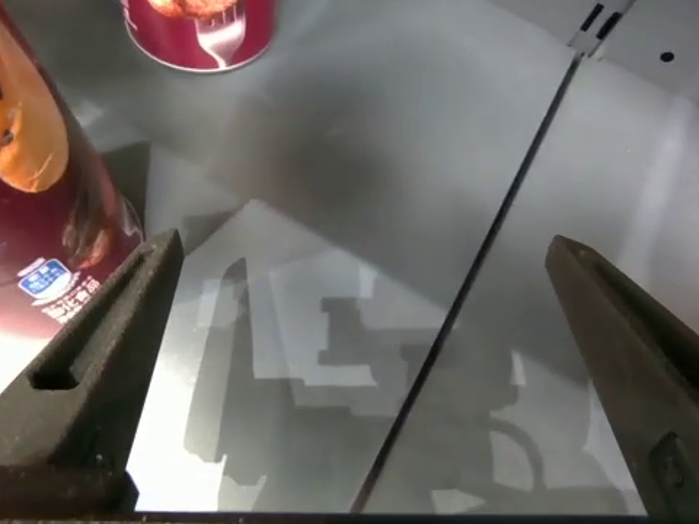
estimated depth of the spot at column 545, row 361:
7.6 in
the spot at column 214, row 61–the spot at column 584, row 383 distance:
8.3 in
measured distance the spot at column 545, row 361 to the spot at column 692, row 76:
6.6 in
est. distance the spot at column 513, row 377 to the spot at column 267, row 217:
4.7 in
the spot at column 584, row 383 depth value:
7.6 in
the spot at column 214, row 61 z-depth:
8.4 in
